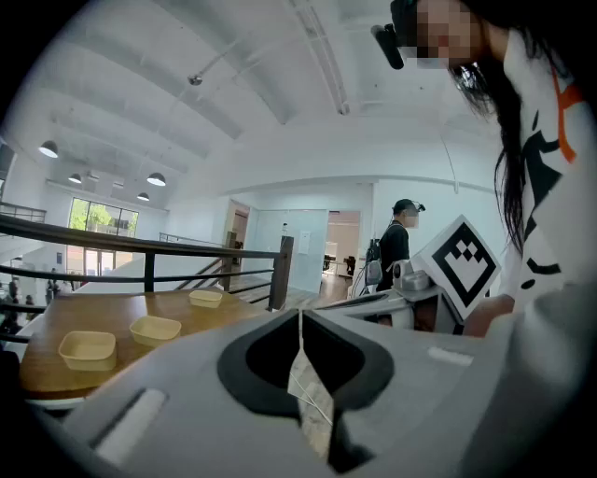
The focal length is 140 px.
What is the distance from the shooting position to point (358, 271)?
110.64 inches

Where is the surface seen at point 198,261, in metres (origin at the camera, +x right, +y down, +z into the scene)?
(-1.810, 0.371, 2.187)

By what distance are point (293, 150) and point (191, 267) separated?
263.2 centimetres

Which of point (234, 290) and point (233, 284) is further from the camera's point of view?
point (233, 284)

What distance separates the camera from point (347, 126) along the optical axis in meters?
1.803

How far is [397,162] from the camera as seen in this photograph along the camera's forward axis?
1.467 m

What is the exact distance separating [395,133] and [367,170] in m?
0.829

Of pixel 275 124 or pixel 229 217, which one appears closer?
pixel 275 124

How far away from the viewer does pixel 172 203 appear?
14.333 ft

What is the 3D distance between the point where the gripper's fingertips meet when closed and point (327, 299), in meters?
3.549

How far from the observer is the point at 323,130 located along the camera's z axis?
1.963 metres

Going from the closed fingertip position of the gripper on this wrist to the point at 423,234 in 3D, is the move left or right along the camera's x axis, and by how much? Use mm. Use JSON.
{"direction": "right", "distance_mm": 1647}

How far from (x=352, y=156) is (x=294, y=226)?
2.635 metres

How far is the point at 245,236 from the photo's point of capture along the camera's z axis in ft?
14.221

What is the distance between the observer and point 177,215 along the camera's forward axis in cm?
411.6

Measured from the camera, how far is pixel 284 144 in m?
2.236

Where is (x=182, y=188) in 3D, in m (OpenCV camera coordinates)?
(-4.152, -1.872, 3.975)

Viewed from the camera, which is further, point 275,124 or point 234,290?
point 275,124

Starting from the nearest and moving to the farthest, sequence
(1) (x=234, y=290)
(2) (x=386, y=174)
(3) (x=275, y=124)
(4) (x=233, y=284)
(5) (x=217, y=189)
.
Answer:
(1) (x=234, y=290)
(2) (x=386, y=174)
(3) (x=275, y=124)
(5) (x=217, y=189)
(4) (x=233, y=284)

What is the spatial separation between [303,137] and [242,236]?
3.693 metres

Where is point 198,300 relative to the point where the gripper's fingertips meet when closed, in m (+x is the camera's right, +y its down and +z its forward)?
(-0.523, 0.246, 0.485)

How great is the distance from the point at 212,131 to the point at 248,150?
4.203ft

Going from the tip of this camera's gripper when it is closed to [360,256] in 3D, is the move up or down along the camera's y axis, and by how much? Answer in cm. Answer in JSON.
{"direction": "down", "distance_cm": 27.4}

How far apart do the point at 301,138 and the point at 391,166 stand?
1.514 metres

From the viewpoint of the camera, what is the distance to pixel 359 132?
172.2 centimetres

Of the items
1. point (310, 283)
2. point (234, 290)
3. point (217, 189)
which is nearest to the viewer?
point (234, 290)

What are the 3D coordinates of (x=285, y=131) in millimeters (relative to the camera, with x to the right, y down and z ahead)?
(-268, -2088, 2282)
